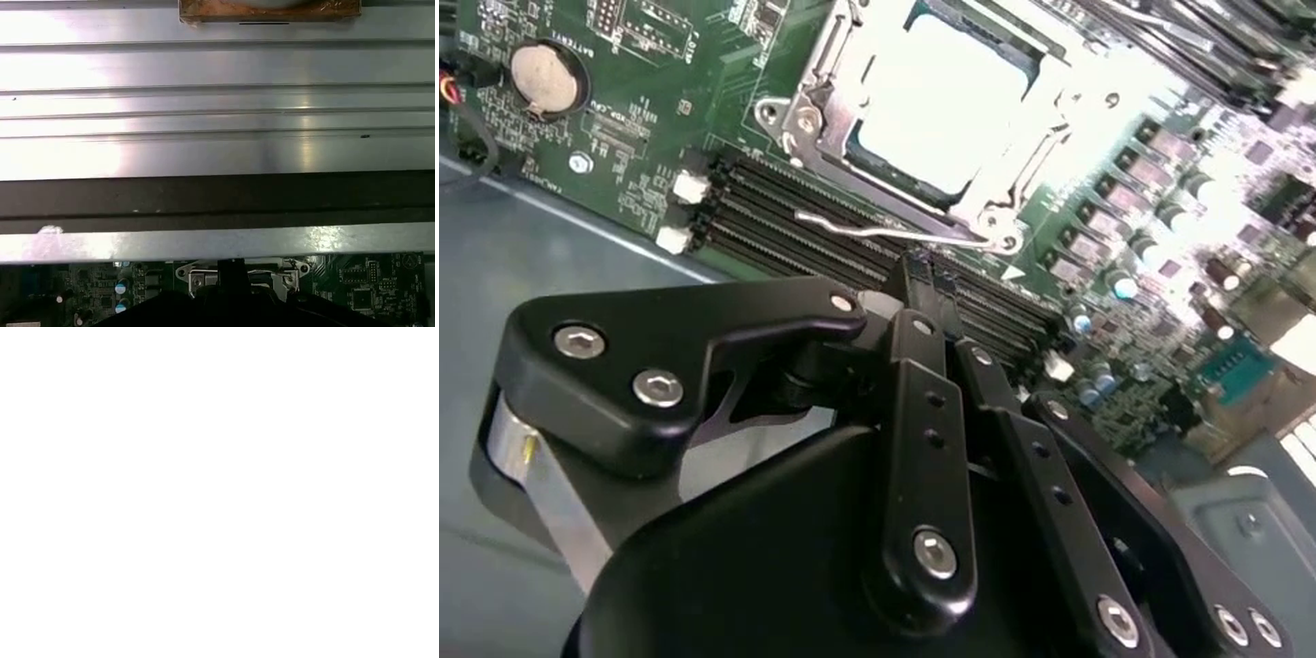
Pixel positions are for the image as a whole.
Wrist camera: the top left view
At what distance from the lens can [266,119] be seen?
245 millimetres

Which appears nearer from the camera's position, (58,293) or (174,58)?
(58,293)

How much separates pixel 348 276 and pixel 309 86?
16.2 centimetres

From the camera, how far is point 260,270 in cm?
20.2

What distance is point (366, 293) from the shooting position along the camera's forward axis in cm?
20.8

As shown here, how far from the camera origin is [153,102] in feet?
0.780

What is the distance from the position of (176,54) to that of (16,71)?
0.459 ft

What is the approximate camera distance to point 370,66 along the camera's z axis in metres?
0.241

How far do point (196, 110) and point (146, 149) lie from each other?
5.7 cm

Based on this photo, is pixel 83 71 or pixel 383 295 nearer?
pixel 383 295

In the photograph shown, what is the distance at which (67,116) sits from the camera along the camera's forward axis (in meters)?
0.236

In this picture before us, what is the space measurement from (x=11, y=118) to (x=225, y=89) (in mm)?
187

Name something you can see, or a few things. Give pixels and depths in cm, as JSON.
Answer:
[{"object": "socket", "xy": [286, 278], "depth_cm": 20.2}]

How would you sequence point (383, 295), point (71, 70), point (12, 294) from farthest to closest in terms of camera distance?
point (71, 70), point (383, 295), point (12, 294)

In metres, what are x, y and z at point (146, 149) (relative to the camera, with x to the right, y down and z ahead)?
(-0.064, -0.015, 0.244)

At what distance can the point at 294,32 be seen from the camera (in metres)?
0.239

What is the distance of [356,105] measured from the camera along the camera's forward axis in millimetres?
244

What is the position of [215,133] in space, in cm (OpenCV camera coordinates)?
(0.0, -3.0, 24.7)
